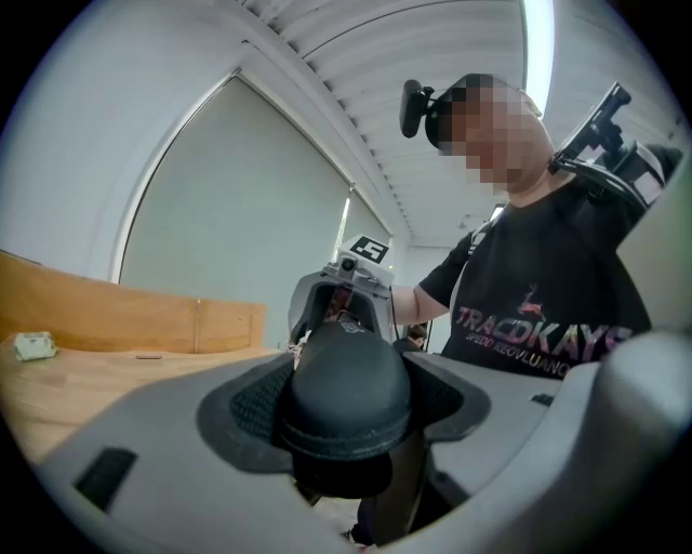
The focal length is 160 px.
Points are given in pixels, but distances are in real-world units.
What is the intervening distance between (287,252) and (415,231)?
334.5 centimetres

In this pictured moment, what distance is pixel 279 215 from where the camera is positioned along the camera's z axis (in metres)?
1.21

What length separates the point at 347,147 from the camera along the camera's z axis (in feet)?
4.96

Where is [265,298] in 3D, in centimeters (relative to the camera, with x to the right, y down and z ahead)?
(-62.0, 17.7, 117.6)

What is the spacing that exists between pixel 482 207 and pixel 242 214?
3236mm

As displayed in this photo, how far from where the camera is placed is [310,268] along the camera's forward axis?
156.0cm

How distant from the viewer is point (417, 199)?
2.50m

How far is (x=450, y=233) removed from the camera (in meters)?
3.28

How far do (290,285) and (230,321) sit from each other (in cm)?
65.4

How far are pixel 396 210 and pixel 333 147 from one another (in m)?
1.74

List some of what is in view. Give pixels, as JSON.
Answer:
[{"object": "case", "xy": [347, 369]}]

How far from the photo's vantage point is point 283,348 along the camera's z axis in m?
1.29

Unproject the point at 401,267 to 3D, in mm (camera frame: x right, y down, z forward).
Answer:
(1356, -180, 3847)

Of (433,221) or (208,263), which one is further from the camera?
(433,221)

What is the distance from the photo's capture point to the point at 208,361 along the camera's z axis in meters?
0.54

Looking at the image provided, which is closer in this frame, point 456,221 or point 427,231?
point 456,221

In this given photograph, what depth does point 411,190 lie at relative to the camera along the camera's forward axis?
232.1cm

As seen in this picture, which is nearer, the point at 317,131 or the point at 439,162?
the point at 317,131
